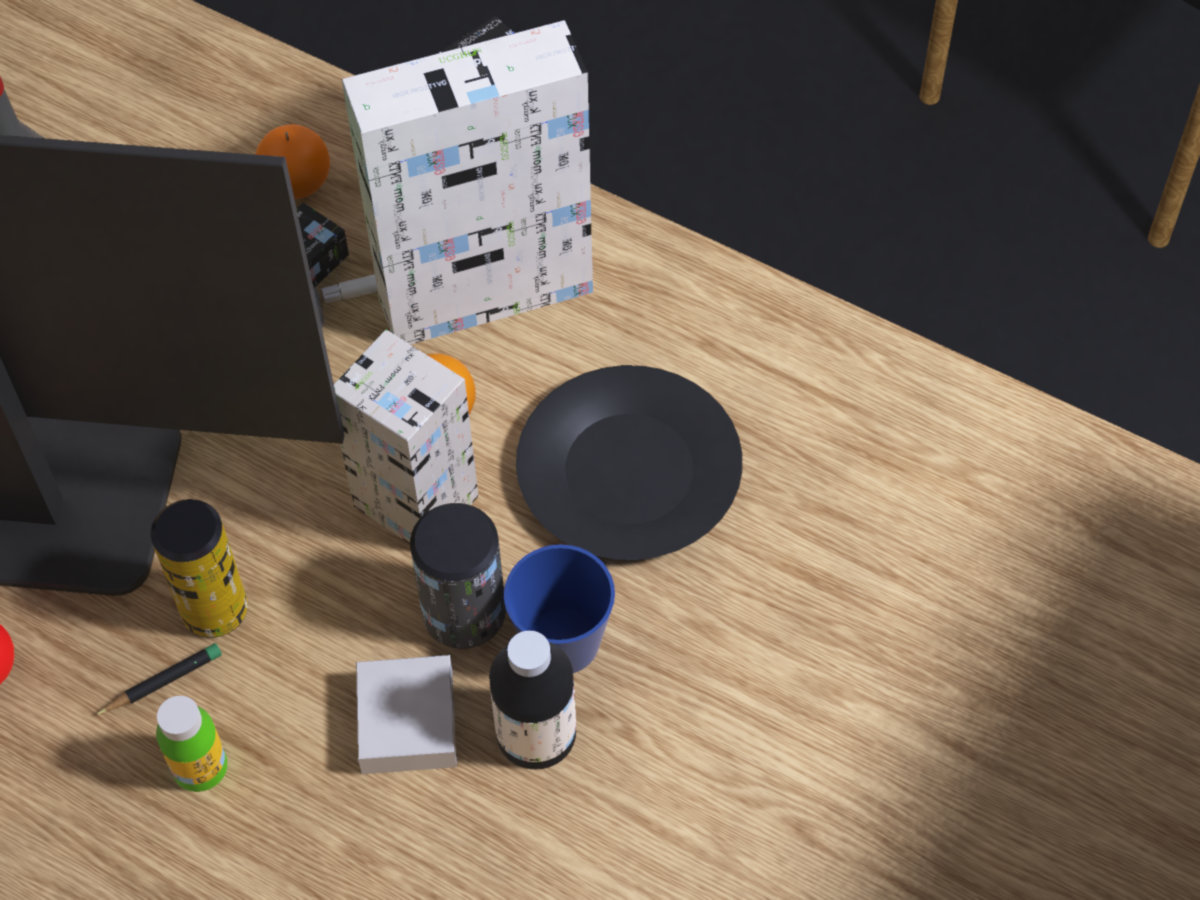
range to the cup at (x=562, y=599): 1.7m
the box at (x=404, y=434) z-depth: 1.6m
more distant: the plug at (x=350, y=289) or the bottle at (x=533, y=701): the plug
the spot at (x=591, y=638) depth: 1.6m
